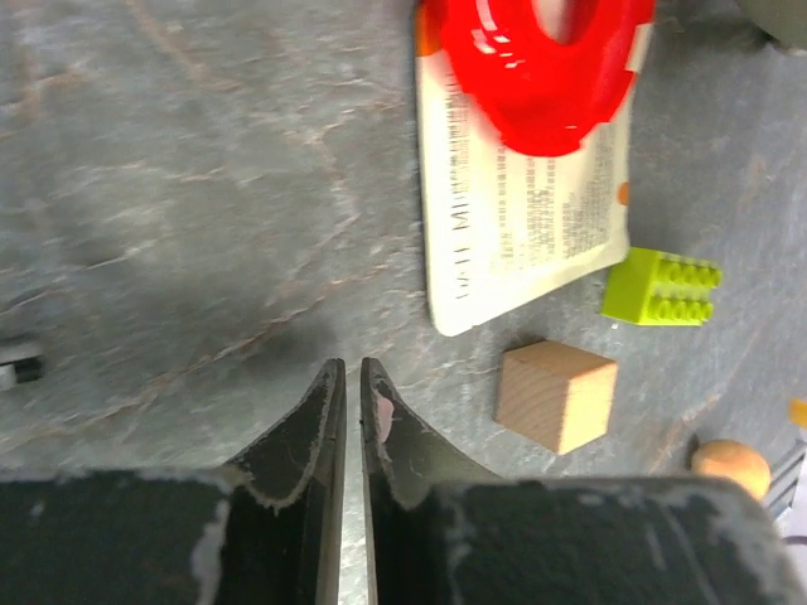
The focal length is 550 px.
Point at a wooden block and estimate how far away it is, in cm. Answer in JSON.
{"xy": [556, 383], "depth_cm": 18.6}
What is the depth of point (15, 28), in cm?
9.6
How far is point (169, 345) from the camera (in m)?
0.127
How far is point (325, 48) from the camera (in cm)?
13.2
